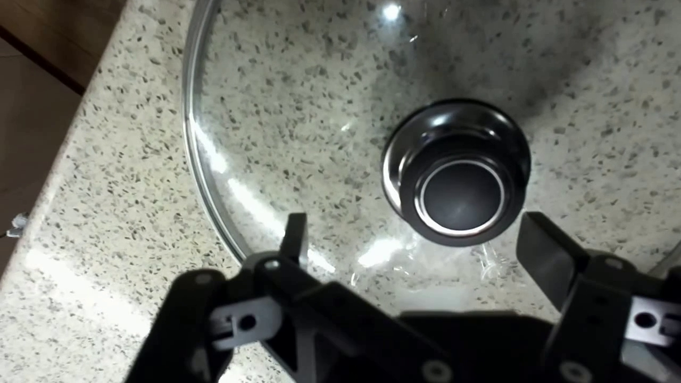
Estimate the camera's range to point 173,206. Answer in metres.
Roughly 0.234 metres from the viewpoint.
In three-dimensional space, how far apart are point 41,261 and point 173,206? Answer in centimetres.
About 11.8 centimetres apart.
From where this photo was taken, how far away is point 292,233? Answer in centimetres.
It's 13.9 centimetres away.
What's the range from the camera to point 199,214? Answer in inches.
I'd say 9.2 inches.
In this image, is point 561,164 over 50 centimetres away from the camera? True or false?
False.
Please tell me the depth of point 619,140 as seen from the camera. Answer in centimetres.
It's 18.2 centimetres away.
